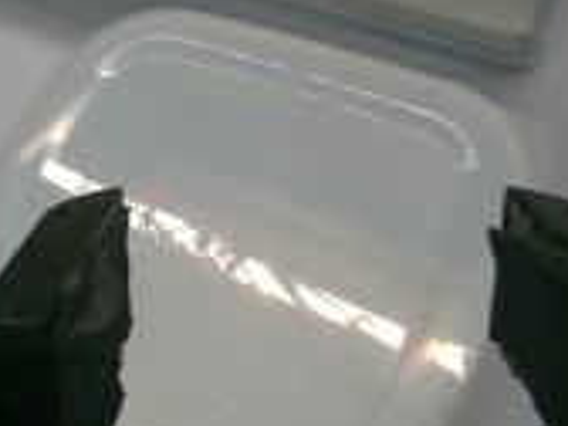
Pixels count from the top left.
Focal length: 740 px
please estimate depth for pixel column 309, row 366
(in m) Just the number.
0.21

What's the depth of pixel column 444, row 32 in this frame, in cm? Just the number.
24

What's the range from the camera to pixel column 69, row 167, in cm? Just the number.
26

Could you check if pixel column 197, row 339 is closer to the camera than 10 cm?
No.

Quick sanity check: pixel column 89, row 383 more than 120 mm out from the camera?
No.

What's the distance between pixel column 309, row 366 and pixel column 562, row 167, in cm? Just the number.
10

